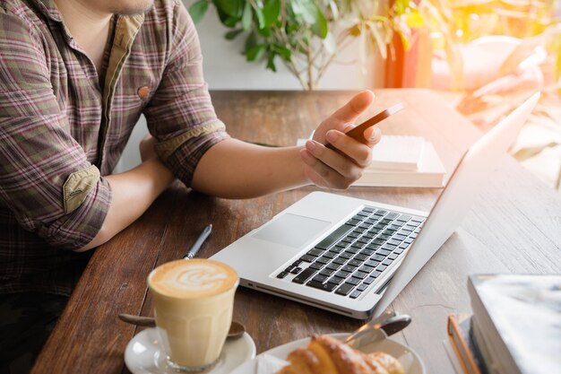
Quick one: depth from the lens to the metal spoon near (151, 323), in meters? 1.092 meters.
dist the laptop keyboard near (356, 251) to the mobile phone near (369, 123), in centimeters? 16.3 centimeters.
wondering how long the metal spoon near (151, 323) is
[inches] 5.3 inches.
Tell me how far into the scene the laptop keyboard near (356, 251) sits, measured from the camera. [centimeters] 125.5 centimeters.
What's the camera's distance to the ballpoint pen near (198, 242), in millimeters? 1297 millimeters.
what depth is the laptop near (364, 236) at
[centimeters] 131.0 centimeters.
